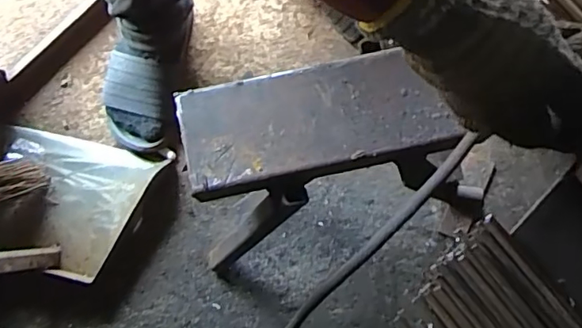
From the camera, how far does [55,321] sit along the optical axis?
2.493 feet

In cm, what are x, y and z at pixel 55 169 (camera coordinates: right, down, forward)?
(-32.8, 0.8, 77.8)

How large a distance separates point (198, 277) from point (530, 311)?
1.660 feet

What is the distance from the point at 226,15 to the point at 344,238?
37.6 cm

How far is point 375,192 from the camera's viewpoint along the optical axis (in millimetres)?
790

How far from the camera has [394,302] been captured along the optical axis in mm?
763

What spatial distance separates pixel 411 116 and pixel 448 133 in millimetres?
37

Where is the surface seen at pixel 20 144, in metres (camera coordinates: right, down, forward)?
(-0.380, -0.027, 0.786)

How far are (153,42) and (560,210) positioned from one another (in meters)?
0.546

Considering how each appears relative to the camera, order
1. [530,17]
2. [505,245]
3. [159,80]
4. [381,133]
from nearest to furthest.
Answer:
[530,17], [505,245], [381,133], [159,80]

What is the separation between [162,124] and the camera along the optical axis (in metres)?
0.773

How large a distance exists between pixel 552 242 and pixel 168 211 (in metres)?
0.533

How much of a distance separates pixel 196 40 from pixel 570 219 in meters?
0.602

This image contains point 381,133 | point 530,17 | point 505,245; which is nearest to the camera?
point 530,17

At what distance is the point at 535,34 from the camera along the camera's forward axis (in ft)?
1.009

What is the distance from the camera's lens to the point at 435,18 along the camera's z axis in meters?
0.305

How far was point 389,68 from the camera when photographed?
1.699 ft

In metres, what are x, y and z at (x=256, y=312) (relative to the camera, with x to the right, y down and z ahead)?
(-0.046, 0.203, 0.763)

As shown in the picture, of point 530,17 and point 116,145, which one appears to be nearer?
point 530,17

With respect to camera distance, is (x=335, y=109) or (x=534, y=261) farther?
(x=335, y=109)

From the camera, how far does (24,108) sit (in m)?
0.804

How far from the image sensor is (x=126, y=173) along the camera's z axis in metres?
0.787

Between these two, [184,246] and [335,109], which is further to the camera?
[184,246]
